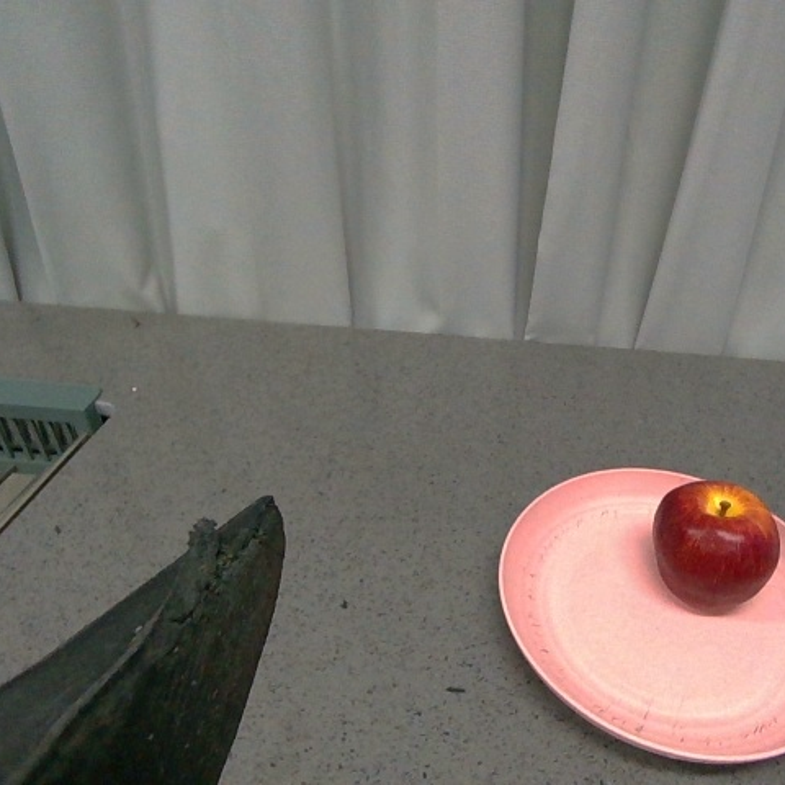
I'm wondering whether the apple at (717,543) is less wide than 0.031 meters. No
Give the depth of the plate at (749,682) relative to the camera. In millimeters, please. 392 millimeters
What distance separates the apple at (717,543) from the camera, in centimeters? 39.7 centimeters
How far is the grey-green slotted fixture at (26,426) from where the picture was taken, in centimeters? 59.7 centimeters
